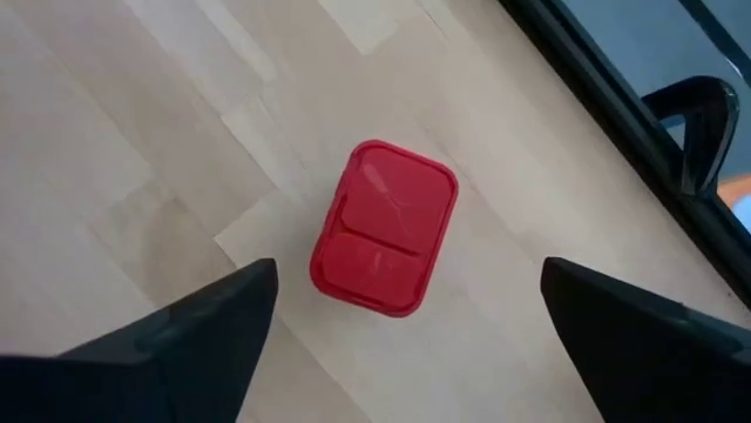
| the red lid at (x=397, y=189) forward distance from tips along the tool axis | 53 mm |
